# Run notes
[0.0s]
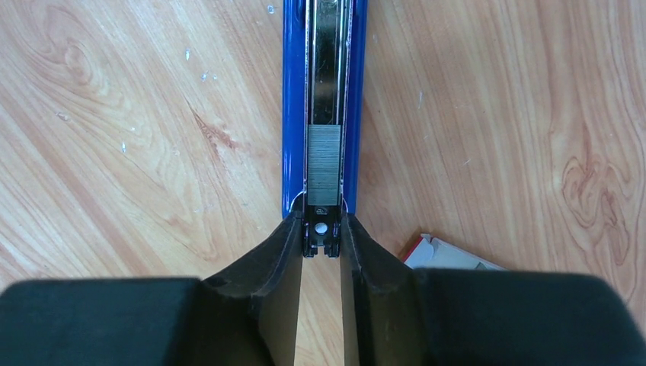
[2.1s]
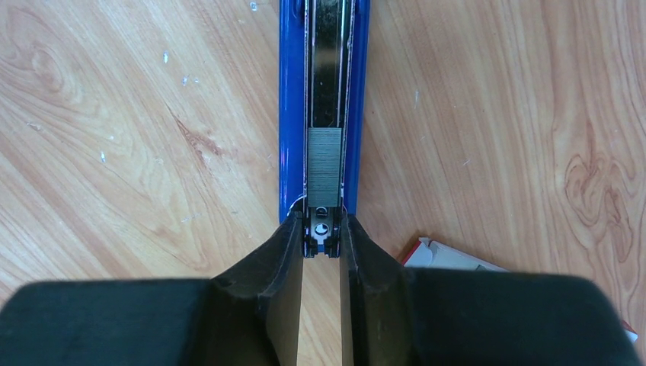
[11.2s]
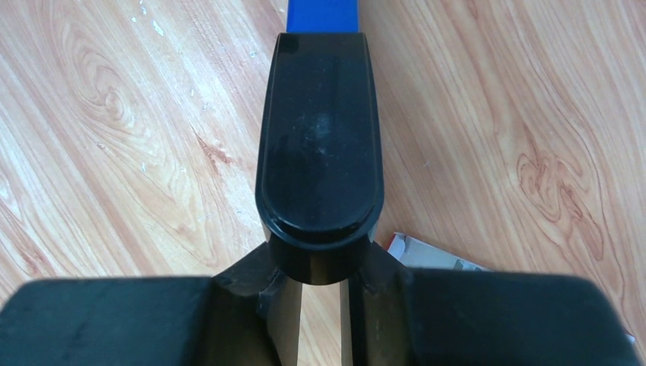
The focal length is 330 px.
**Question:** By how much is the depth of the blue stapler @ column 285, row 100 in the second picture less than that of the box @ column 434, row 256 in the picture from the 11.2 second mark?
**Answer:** 0.068 meters.

